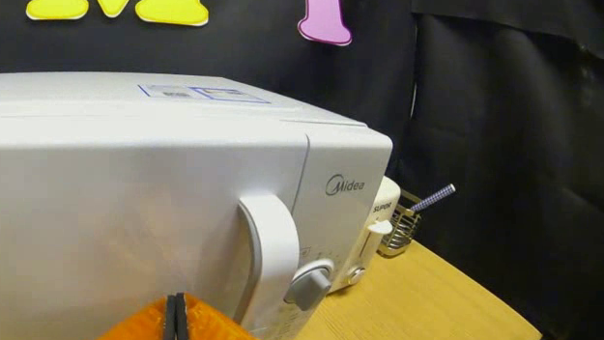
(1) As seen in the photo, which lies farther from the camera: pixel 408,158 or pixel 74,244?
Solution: Farther: pixel 408,158
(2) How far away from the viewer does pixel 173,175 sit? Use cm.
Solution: I'd estimate 10.7 cm.
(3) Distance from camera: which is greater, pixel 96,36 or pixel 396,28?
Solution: It's pixel 396,28.
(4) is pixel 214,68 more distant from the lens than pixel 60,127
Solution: Yes.
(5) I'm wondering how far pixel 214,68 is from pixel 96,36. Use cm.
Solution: The distance is about 23.6 cm.
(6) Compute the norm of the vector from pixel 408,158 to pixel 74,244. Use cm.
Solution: Approximately 99.2 cm.
